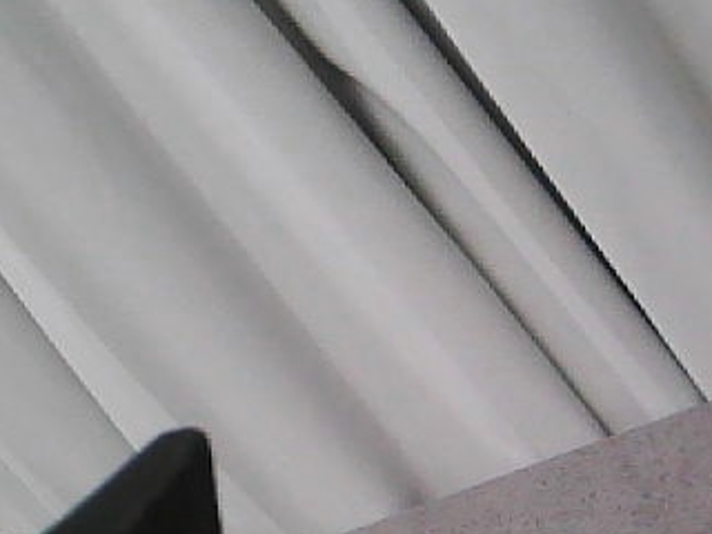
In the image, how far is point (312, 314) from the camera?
807 millimetres

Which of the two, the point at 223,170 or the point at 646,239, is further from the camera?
the point at 223,170

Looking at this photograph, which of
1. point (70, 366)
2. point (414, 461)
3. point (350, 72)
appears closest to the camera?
point (350, 72)

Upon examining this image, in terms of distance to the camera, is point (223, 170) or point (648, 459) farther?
point (223, 170)

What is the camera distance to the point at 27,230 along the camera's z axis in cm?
82.6

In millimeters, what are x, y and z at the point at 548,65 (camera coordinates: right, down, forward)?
(109, -114, 606)

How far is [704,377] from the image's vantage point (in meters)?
0.672

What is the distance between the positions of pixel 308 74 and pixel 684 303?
280 mm

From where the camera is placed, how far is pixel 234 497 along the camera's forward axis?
2.979 ft

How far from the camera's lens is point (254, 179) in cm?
75.1

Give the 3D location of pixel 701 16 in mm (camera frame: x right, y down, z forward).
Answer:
(193, -140, 586)

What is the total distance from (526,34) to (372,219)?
0.173m

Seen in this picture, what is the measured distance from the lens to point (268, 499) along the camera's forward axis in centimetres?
89.6

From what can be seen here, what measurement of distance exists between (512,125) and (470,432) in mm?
247

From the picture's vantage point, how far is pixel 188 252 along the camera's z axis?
0.807m

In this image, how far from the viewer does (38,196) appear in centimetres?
81.2

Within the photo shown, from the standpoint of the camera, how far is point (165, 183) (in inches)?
31.22

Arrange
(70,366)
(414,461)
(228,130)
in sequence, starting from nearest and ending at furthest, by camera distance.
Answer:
(228,130) < (414,461) < (70,366)

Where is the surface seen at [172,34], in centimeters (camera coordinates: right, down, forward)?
(-11.5, -14.8, 70.6)

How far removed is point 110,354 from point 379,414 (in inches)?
8.21

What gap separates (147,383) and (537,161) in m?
0.359

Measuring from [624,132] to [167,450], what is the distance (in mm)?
535

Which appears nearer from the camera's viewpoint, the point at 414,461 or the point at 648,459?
the point at 648,459
